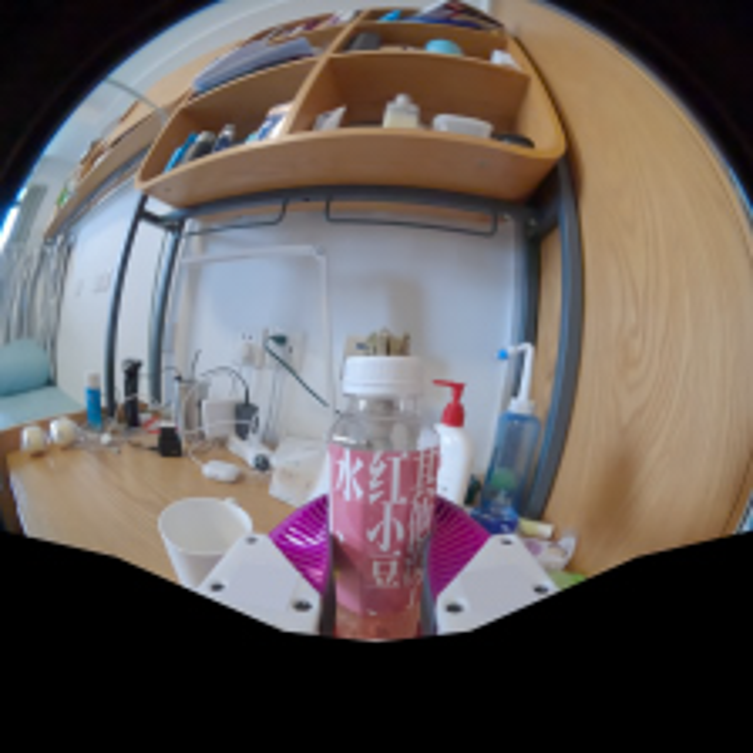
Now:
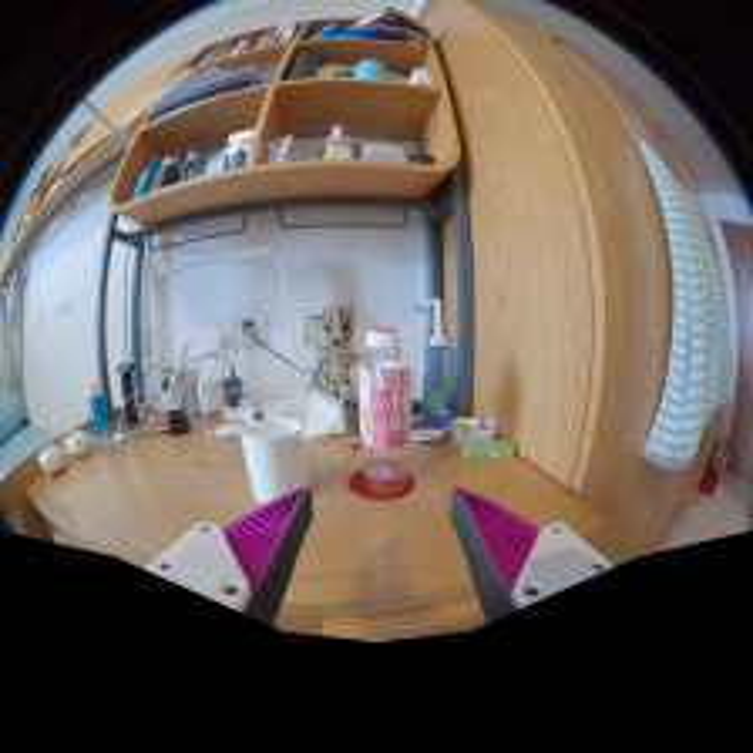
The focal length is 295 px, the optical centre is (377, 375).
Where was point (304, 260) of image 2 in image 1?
[359, 268]
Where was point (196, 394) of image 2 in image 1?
[200, 414]
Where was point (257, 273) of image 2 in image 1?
[299, 278]
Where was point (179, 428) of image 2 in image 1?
[169, 450]
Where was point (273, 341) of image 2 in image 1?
[307, 366]
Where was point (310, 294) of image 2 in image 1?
[362, 312]
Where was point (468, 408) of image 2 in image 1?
[542, 510]
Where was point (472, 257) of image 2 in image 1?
[584, 287]
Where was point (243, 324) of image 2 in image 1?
[273, 338]
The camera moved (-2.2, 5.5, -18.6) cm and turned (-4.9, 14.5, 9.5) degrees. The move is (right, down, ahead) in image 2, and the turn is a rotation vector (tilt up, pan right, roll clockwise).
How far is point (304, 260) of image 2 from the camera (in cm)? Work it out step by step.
Same point in image 1: (359, 268)
Lens distortion: too large to triangulate
Estimated depth: about 68.9 cm
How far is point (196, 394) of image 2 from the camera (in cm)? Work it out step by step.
Same point in image 1: (200, 414)
Lens distortion: too large to triangulate
Estimated depth: about 58.4 cm
